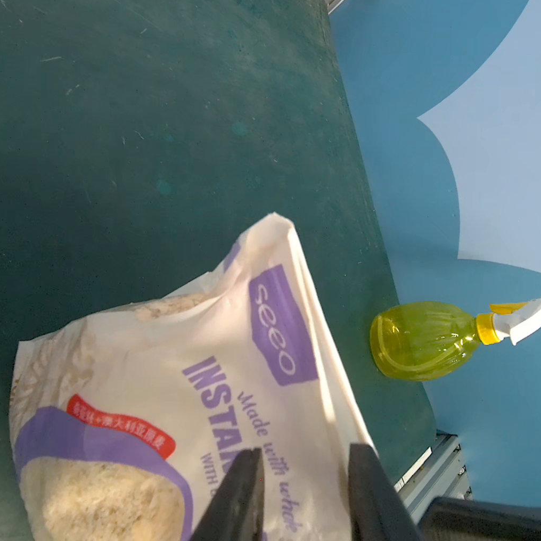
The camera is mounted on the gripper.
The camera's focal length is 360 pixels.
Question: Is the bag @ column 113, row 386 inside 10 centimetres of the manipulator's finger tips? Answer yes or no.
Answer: Yes

